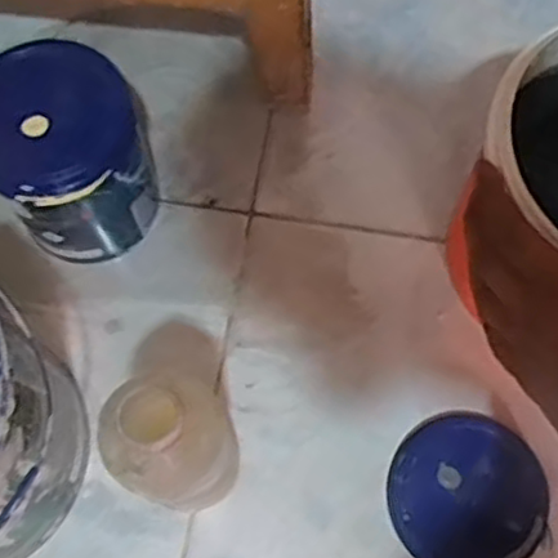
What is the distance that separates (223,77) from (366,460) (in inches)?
13.21

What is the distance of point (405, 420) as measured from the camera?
59.8 cm

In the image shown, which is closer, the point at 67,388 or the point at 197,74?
the point at 67,388

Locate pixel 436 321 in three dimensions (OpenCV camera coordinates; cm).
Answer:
(11.9, 3.2, 61.9)

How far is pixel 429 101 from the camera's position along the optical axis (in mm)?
689

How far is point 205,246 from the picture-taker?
644 millimetres

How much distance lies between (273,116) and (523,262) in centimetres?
30.3

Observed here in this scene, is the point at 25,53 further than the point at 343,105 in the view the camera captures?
No

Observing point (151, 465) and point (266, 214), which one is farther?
point (266, 214)

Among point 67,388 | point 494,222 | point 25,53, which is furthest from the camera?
point 67,388

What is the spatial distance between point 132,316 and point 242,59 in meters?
0.236

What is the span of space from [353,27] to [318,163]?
14.0 centimetres

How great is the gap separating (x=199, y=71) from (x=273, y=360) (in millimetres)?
260

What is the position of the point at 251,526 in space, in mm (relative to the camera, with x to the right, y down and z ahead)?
(-18, 171, 573)

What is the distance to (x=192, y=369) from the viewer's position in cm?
60.5

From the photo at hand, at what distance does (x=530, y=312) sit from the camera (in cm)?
43.4

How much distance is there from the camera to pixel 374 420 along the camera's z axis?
0.599 m

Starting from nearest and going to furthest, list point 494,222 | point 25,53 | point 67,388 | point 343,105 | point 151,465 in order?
point 151,465, point 494,222, point 25,53, point 67,388, point 343,105

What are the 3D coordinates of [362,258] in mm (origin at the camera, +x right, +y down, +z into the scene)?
(66, -16, 640)

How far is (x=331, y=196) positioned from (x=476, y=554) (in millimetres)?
288

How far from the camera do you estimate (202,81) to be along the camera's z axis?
696mm

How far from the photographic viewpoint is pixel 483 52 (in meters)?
0.701

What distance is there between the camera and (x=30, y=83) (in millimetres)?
534
